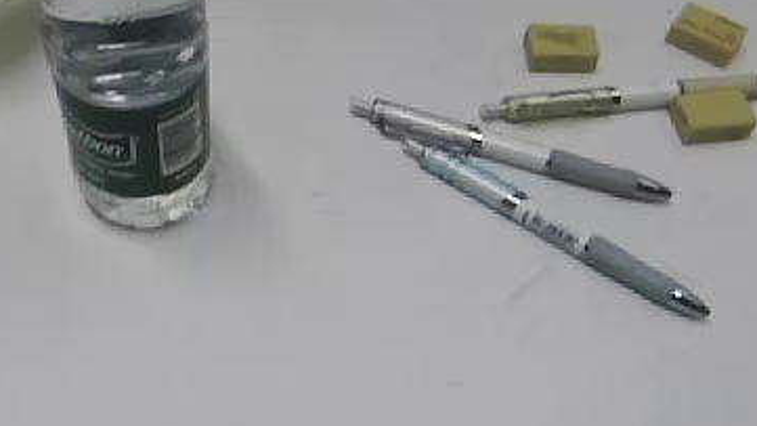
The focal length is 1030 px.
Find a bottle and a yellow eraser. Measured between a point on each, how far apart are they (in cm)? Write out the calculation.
Bottle: at (122, 24), depth ≈ 34.4 cm
Yellow eraser: at (556, 49), depth ≈ 49.5 cm
Offset in the image plane ≈ 18.7 cm
Depth offset = 49.5 - 34.4 = 15.1 cm
Straight-line distance = sqrt(offset in the image plane^2 + depth offset^2) = sqrt(18.7^2 + 15.1^2) = 24.0 cm
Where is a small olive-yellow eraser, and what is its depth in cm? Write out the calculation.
Pixel: (720, 114)
Edges: (672, 120), (753, 111)
Size in pixels = sqrt((753 - 672)^2 + (120 - 111)^2) = 81 px
Physical size ≈ 3.6 cm
Distance = focal length * physical size / size in pixels = 1030 * 3.6 / 81 = 45.8 cm
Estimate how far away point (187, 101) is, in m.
0.379
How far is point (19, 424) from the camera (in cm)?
39.3
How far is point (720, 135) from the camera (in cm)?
48.0
